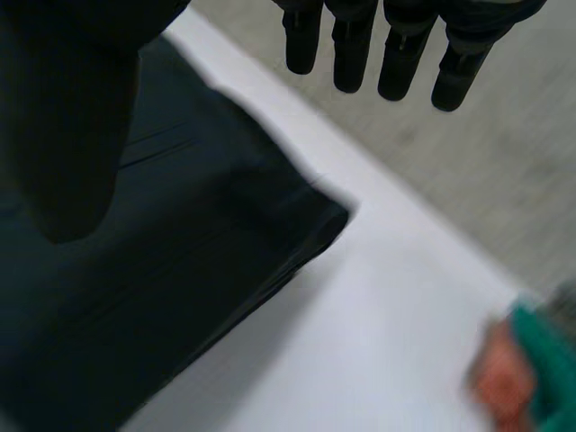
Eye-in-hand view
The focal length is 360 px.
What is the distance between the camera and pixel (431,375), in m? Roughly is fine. 0.27
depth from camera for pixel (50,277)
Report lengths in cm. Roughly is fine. 17
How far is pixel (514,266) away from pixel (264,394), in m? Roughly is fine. 0.55
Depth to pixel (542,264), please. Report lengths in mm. 563
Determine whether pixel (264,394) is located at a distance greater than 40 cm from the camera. No
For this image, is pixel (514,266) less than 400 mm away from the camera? No
